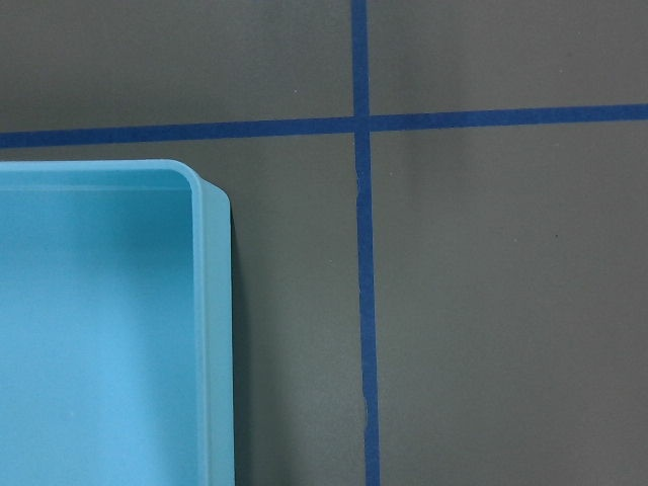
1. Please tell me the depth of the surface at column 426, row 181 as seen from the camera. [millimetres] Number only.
311
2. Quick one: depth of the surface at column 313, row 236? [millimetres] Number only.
315
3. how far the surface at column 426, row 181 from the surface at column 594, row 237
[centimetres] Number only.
11.9
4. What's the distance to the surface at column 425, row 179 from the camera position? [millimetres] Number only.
311
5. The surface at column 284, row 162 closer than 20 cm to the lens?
no
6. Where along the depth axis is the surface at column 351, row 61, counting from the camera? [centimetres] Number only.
30.5
